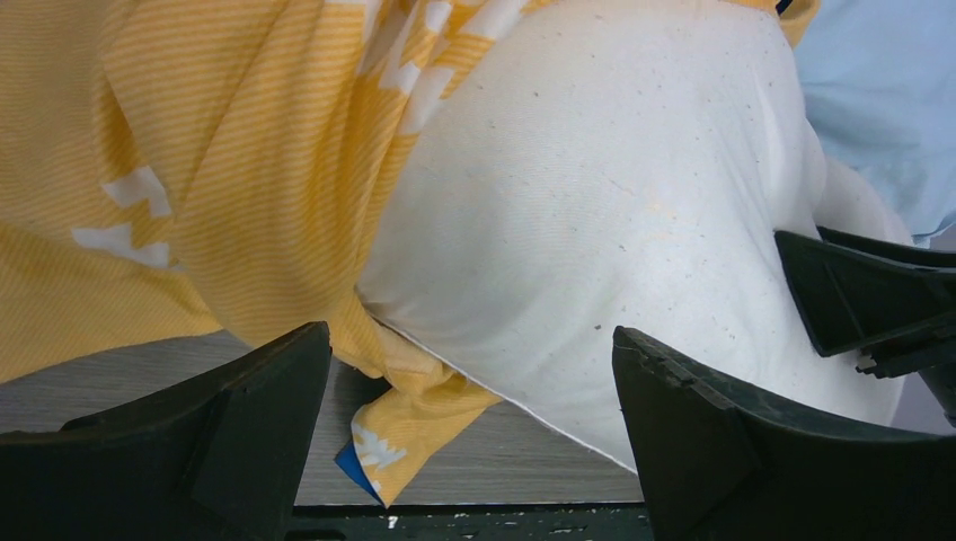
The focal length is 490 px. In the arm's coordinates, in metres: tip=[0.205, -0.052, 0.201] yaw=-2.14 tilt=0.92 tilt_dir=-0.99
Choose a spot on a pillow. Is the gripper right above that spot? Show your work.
Pillow: pixel (616, 163)
Where the gripper would land: (450, 325)
Error right in the picture ≈ 0.072 m
Error up in the picture ≈ 0.058 m
Picture right, in the arm's axes = (cos(yaw), sin(yaw)) = (cos(-2.14), sin(-2.14)) = (-0.539, -0.842)
Picture up, in the arm's axes = (-sin(yaw), cos(yaw)) = (0.842, -0.539)
Move = error right × picture right + error up × picture up = 0.072 × (-0.539, -0.842) + 0.058 × (0.842, -0.539) = (0.010, -0.092) m
Target = tip + move = (0.205, -0.052) + (0.010, -0.092) = (0.215, -0.144) m
Distance to move = √(0.010² + (-0.092)²) = 0.093 m
Lined up (within 0.02 m)? 0.093 ≥ 0.02, so no
